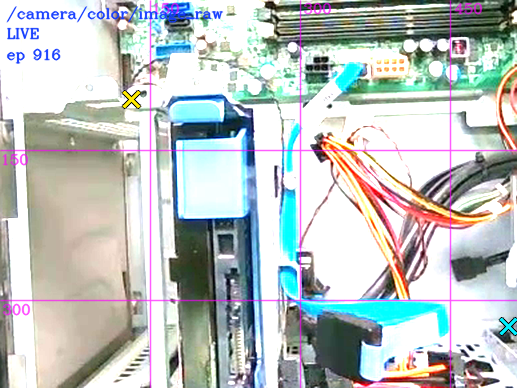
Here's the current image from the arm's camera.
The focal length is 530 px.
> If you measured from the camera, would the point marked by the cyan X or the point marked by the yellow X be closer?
the point marked by the yellow X
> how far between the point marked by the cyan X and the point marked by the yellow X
roughly 26.8 centimetres
